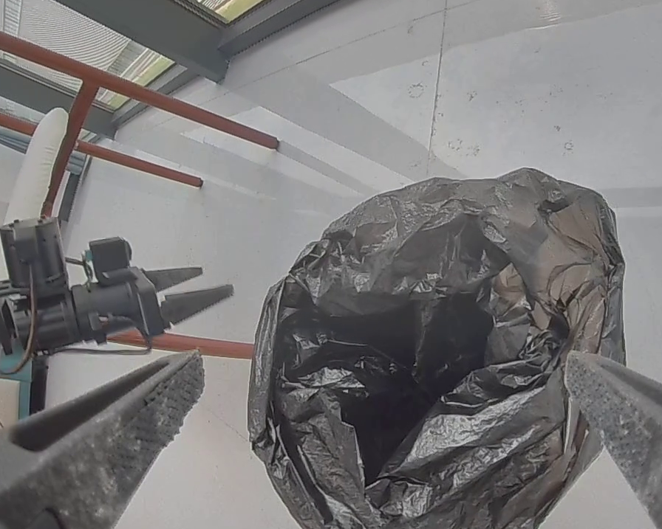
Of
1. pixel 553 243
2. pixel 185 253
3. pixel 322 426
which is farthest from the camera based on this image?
pixel 185 253

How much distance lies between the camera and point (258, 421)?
0.902ft

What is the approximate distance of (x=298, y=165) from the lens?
70.9 centimetres

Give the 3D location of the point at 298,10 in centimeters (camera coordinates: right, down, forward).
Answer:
(-9.0, -56.9, 75.5)

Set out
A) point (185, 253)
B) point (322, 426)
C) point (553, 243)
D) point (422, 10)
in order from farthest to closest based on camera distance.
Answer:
point (185, 253), point (422, 10), point (322, 426), point (553, 243)

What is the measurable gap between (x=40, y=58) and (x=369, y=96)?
21.38 inches

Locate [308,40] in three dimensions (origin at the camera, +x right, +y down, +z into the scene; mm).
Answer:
(-63, -492, 766)

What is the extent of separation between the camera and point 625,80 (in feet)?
1.04

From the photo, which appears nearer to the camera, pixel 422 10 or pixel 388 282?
pixel 388 282

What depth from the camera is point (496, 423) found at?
16.3 cm

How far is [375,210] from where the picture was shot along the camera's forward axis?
22.2 cm

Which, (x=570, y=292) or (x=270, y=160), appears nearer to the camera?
(x=570, y=292)

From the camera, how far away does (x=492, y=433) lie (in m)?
0.16

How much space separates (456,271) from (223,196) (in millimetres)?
799

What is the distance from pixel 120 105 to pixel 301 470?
210.3 cm

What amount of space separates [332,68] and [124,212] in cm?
117.0

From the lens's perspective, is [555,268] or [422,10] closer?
[555,268]

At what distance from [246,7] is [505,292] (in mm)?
1060

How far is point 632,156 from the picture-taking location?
0.32m

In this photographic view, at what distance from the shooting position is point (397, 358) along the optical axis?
0.927 feet

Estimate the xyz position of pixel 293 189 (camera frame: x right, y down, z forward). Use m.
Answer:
(-0.071, -0.136, 0.708)

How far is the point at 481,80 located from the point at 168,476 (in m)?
1.10

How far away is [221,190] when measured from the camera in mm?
908
